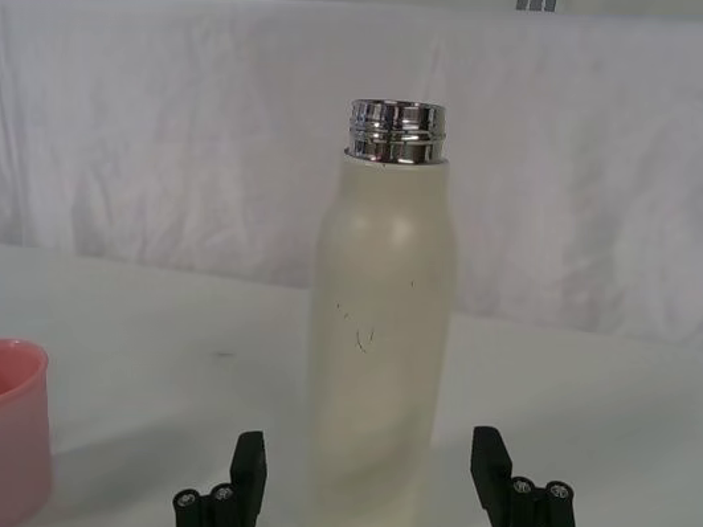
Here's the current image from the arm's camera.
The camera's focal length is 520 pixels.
Input: Depth of the cream-white thermos at [377, 347] from the viewer? Tell me briefly.
Output: The cream-white thermos at [377, 347] appears at a camera distance of 0.22 meters.
Input: What's the depth of pixel [3, 405] in this frame? Tell me briefly.
Output: The distance from the camera to pixel [3, 405] is 0.25 meters.
Input: Pixel [420, 172] is how far from the camera? Tell me briefly.
Output: Pixel [420, 172] sits 0.21 meters from the camera.
Input: What's the distance to pixel [347, 489] from the camera position? Tell me briefly.
Output: The distance between the lens and pixel [347, 489] is 0.24 meters.
Input: At what distance from the camera does pixel [358, 60] appear? Tell me briefly.
Output: From the lens, pixel [358, 60] is about 0.56 meters away.
Input: Between pixel [164, 339] and pixel [564, 5], what's closest to the camera? Tell me briefly.
Output: In the comparison between pixel [164, 339] and pixel [564, 5], the closer to the camera is pixel [164, 339].
Input: If you measured straight from the cream-white thermos at [377, 347] to pixel [164, 339] with a ruler, what would you get? Tell me briefly.
Output: The real-world distance between the cream-white thermos at [377, 347] and pixel [164, 339] is approximately 0.32 meters.
